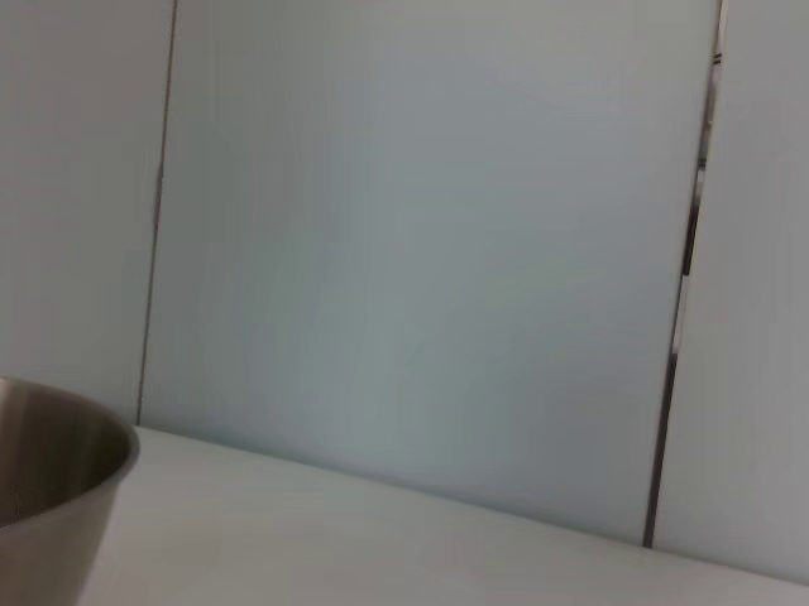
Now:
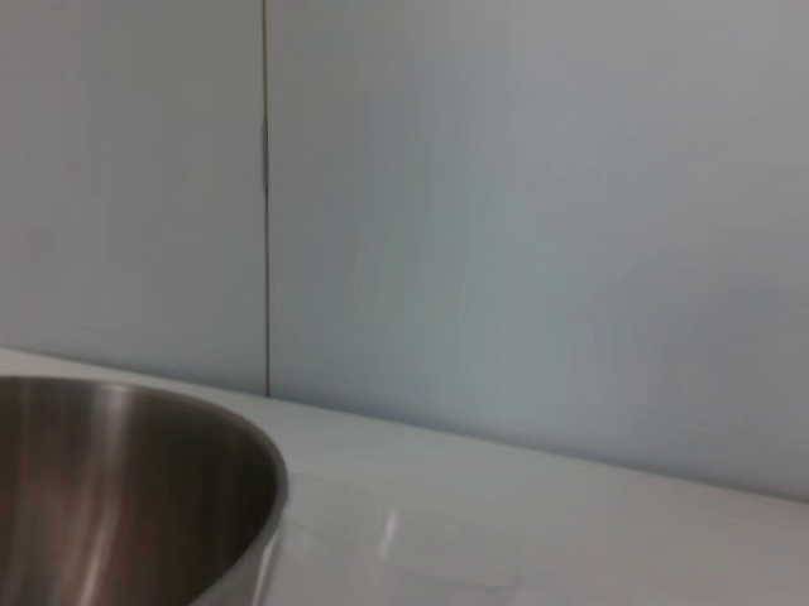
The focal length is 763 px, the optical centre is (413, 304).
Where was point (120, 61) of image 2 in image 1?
[28, 93]
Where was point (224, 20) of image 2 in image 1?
[133, 68]
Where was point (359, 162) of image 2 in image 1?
[248, 208]
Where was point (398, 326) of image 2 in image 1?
[271, 362]
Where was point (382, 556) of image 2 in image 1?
[223, 559]
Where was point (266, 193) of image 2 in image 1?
[157, 229]
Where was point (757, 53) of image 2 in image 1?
[586, 151]
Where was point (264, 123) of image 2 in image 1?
[162, 164]
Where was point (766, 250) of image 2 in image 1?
[586, 315]
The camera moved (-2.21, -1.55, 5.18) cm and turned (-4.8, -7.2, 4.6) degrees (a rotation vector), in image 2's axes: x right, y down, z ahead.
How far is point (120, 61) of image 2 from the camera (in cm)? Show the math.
In image 1: (28, 93)
Lens distortion: small
Corrected for the turn = (28, 93) rotated by (4.8, 7.2, -4.6) degrees = (117, 63)
Shift in x = 117 - 120 = -3 px, too small to triangulate
Depth ~ 61.2 cm
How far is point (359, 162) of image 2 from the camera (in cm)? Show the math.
In image 1: (248, 208)
Lens distortion: small
Corrected for the turn = (248, 208) rotated by (4.8, 7.2, -4.6) degrees = (335, 154)
Shift in x = 335 - 359 = -24 px
Pixels from centre = 335 - 413 = -78 px
Depth = (focal length * move right - pixels from centre * move ahead) / shift = (763 * (-2.21) - (-78) * 5.18) / (-24) = (-1686.23 - (-404.04)) / (-24) = -1282.19 / (-24) = 53.4 cm
